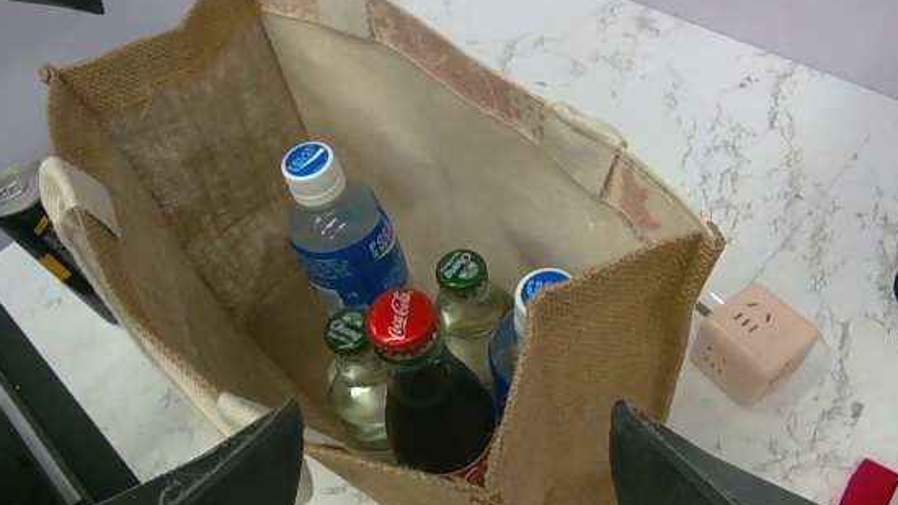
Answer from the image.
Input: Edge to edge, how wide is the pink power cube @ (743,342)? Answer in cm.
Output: 7.2 centimeters.
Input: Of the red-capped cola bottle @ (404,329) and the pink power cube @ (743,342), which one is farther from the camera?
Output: The pink power cube.
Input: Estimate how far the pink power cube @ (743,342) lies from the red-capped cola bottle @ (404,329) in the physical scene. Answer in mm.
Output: 279 millimeters.
